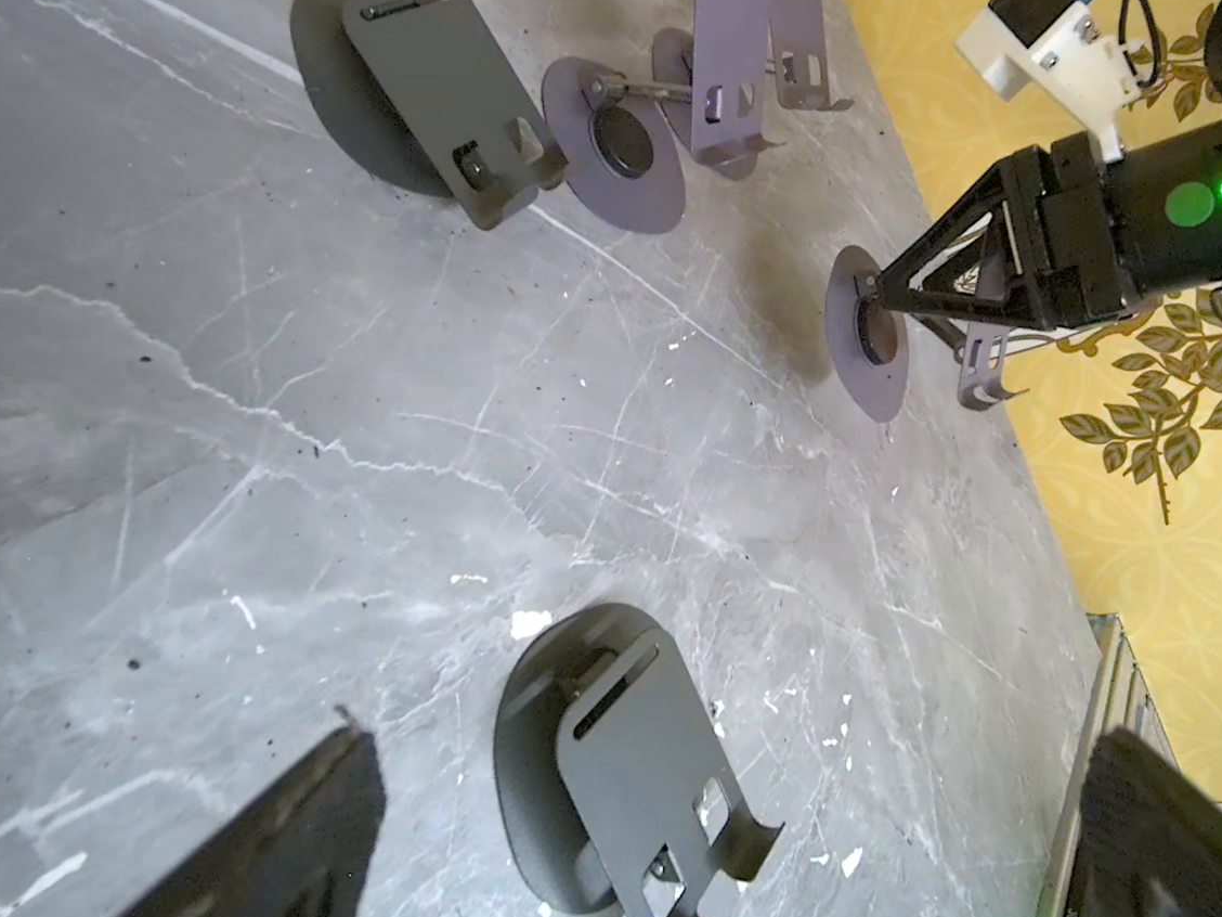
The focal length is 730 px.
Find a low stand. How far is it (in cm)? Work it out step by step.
Position in the image: (624, 809)
Endpoints: (518, 868), (723, 752)
Apparent span = sqrt((723 - 518)**2 + (868 - 752)**2) = 236 px
Real span ~ 7.4 cm
Distance = focal length * real span / apparent span = 730 * 7.4 / 236 = 22.9 cm
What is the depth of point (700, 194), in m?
0.380
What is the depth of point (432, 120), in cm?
24.8
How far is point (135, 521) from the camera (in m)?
0.170
